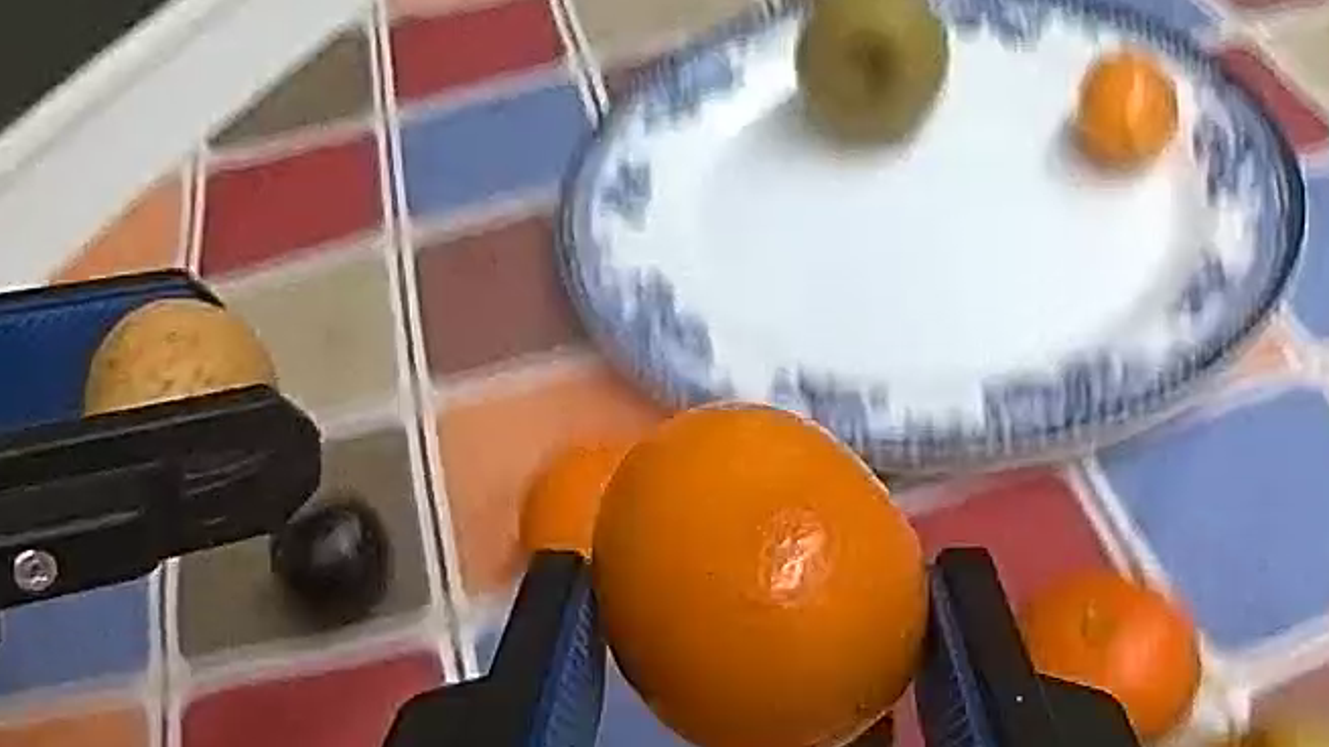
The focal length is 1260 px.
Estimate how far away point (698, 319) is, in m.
0.335
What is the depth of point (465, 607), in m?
0.282
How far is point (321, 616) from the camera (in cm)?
28.4
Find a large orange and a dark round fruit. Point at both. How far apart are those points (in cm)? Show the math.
Large orange: at (761, 583), depth ≈ 10.4 cm
Dark round fruit: at (335, 549), depth ≈ 27.3 cm
Difference across the image ≈ 10.6 cm
Depth difference = 27.3 - 10.4 = 16.9 cm
Total distance = sqrt(difference across the image^2 + depth difference^2) = sqrt(10.6^2 + 16.9^2) = 19.9 cm
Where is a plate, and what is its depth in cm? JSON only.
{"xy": [903, 305], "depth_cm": 33.9}
